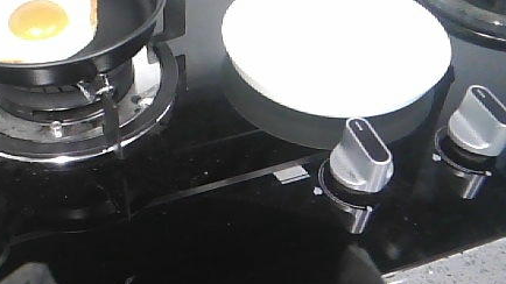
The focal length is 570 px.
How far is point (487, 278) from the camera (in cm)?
33.9
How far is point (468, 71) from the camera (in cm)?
47.0
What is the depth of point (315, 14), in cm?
51.5
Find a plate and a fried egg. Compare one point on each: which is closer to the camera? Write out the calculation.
Plate: pixel (332, 47), depth ≈ 48.9 cm
Fried egg: pixel (37, 19), depth ≈ 38.2 cm
Depths: 38.2 < 48.9
Closer: fried egg
